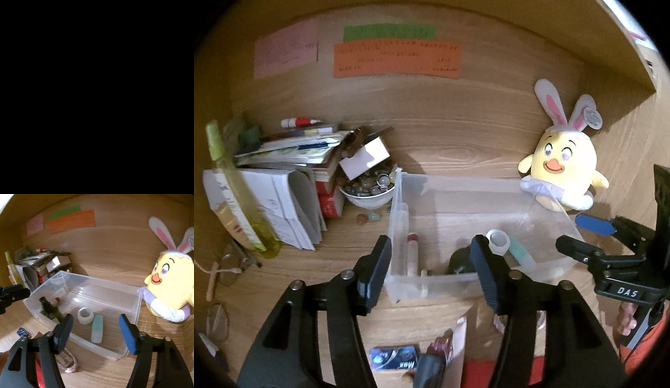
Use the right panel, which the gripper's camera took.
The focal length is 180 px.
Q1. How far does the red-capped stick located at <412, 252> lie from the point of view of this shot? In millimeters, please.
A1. 226 millimeters

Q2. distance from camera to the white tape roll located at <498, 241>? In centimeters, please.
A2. 25 centimeters

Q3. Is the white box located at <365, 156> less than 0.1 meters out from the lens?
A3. No

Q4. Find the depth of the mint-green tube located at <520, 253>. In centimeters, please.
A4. 24 centimeters

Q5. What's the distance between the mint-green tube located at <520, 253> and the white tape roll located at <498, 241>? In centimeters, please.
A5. 4 centimeters

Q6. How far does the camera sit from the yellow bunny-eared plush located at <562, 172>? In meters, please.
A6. 0.27 meters

